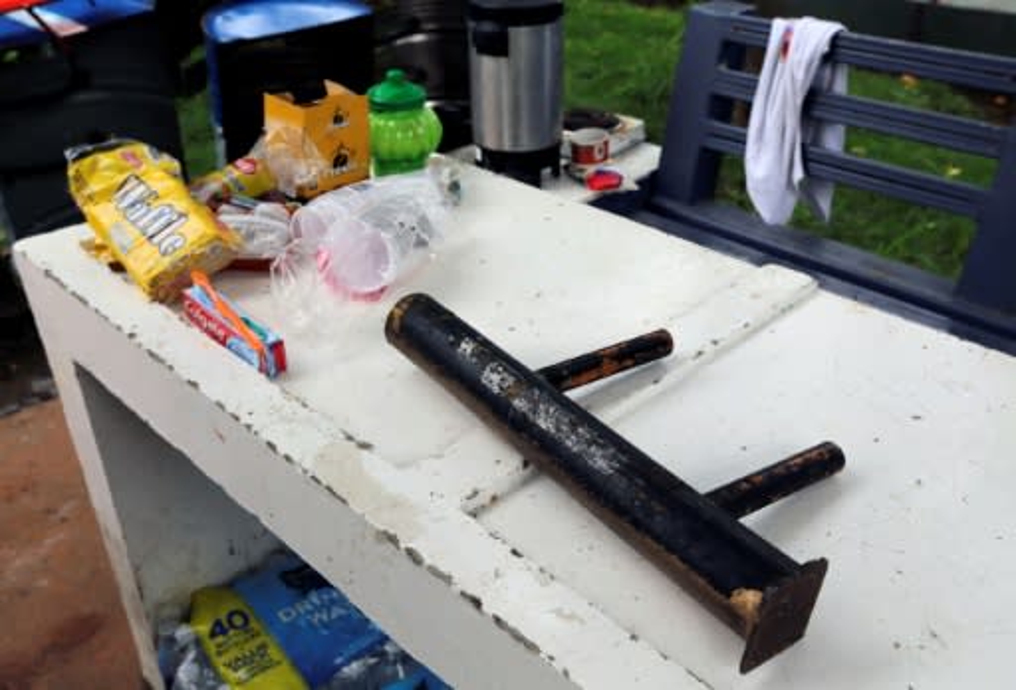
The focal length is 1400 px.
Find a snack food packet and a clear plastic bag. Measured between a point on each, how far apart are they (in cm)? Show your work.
Snack food packet: at (147, 215), depth ≈ 177.5 cm
Clear plastic bag: at (362, 240), depth ≈ 180.5 cm
Difference across the image ≈ 27.0 cm
Depth difference = 180.5 - 177.5 = 3.0 cm
Total distance = √(difference across the image² + depth difference²) = √(27.0² + 3.0²) = 27.2 cm
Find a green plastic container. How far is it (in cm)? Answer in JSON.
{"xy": [401, 125], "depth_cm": 207.3}
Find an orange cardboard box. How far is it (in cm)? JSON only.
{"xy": [320, 137], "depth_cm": 192.7}
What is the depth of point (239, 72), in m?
2.34
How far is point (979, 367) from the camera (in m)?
1.67
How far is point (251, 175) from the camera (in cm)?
194.2
